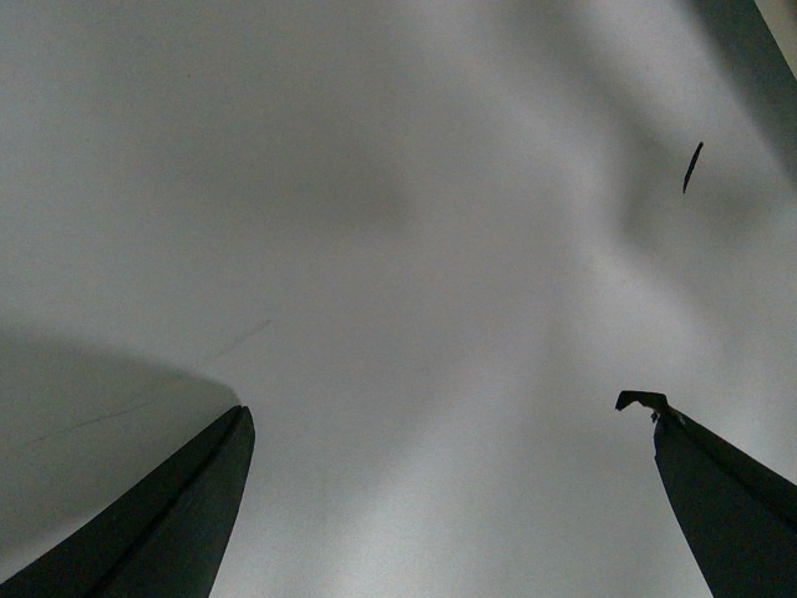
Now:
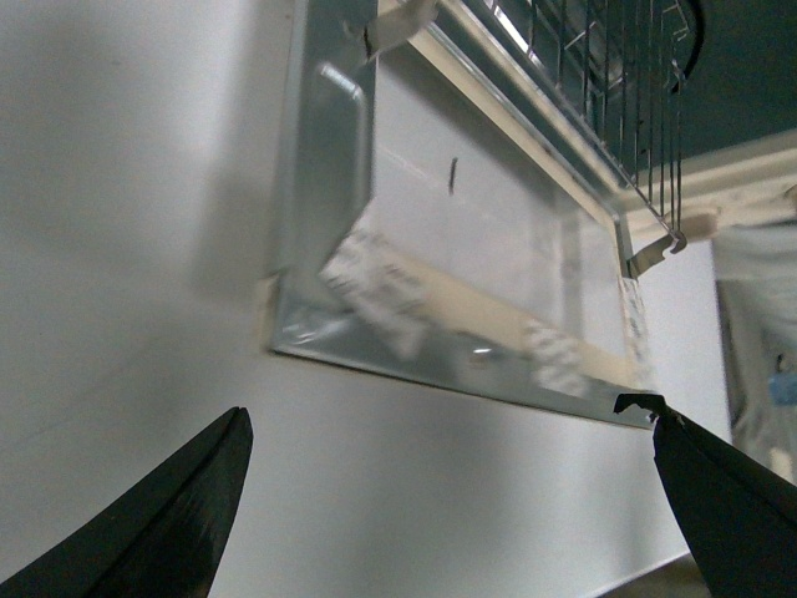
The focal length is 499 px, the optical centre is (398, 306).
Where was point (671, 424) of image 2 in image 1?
on the gripper
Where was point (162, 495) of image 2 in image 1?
on the gripper
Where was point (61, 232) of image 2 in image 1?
[149, 121]
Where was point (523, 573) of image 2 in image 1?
out of view
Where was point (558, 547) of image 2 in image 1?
out of view
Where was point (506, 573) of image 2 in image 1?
out of view
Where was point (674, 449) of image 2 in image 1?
on the gripper
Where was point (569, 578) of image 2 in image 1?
out of view
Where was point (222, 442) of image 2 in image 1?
on the gripper
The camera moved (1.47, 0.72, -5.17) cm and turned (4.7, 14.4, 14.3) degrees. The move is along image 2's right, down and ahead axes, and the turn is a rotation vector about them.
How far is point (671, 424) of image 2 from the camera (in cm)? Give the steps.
In image 1: it moves with the camera, so can't triangulate
Depth ≈ 9.4 cm
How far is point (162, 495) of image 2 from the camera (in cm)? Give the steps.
In image 1: it moves with the camera, so can't triangulate
Depth ≈ 7.3 cm
